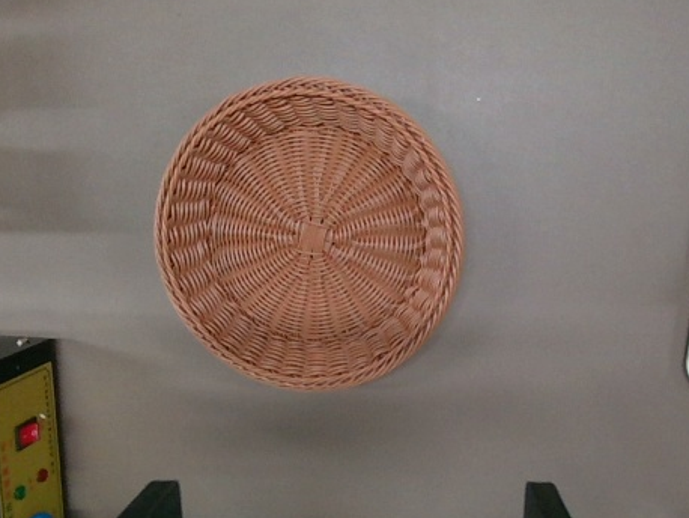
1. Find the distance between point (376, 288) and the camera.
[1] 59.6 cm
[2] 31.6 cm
[1]
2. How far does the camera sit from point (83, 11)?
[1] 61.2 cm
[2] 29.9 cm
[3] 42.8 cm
[1]
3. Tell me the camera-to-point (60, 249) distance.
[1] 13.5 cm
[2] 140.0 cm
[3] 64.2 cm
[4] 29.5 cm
[3]
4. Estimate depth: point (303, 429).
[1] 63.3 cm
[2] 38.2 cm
[1]
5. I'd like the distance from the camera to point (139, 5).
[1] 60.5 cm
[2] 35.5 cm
[1]
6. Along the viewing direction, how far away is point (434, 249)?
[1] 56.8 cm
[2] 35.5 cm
[1]
